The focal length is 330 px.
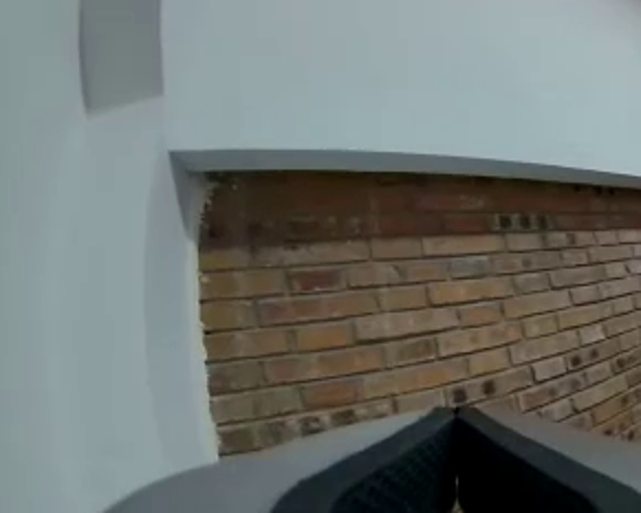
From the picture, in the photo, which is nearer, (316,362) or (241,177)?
(316,362)

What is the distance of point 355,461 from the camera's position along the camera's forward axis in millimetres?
78

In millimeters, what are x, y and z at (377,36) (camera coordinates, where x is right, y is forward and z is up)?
(101, 700, 523)

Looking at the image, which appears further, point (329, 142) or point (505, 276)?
point (505, 276)

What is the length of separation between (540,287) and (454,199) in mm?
341

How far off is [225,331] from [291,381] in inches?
6.43

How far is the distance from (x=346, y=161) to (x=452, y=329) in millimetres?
442

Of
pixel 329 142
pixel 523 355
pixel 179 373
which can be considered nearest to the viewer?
pixel 179 373

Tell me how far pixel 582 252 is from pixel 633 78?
832 millimetres

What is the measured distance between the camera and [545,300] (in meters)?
0.734

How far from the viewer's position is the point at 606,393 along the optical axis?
2.199ft

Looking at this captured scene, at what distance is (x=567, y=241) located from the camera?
780 millimetres

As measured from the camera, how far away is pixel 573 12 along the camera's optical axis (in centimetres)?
85.0

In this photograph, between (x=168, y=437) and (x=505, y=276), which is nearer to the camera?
(x=168, y=437)

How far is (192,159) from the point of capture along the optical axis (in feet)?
2.116

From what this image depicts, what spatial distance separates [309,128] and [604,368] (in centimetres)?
101.0

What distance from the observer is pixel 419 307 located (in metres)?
0.719

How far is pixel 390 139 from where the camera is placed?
0.641 meters

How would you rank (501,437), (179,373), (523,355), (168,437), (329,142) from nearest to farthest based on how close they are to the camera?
(501,437) < (168,437) < (179,373) < (329,142) < (523,355)

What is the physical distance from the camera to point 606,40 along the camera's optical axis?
2.748 feet

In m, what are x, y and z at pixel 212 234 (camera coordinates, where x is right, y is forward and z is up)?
(-0.229, 0.737, 0.045)

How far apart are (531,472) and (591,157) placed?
3.220ft

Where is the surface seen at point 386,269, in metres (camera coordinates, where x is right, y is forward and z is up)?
(0.144, 0.737, -0.030)
